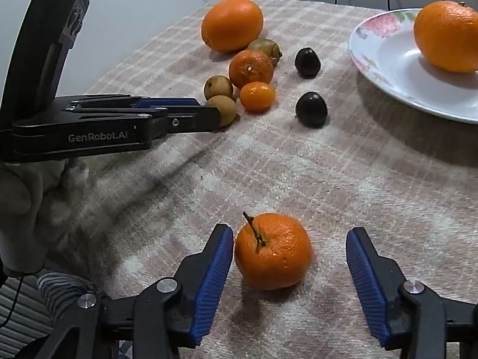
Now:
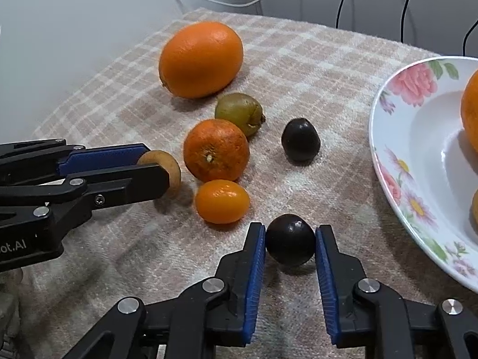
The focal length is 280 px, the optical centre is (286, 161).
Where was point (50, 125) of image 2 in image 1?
[99, 88]
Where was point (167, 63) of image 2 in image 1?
[208, 25]
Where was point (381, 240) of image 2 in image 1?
[364, 110]
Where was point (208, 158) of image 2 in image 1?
[249, 68]
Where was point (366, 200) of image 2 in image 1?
[353, 91]
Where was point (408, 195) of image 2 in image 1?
[373, 72]
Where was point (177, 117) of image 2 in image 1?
[216, 64]
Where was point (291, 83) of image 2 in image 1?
[299, 38]
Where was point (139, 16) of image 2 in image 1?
[169, 4]
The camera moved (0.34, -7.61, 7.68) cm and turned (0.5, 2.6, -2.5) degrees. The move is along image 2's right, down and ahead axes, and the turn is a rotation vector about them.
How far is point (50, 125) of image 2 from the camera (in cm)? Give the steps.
Same point in image 1: (99, 88)
Lens distortion: too large to triangulate
Depth ≈ 26.5 cm
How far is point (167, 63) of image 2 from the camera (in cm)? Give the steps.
Same point in image 1: (208, 25)
Lens distortion: too large to triangulate
Depth ≈ 20.3 cm
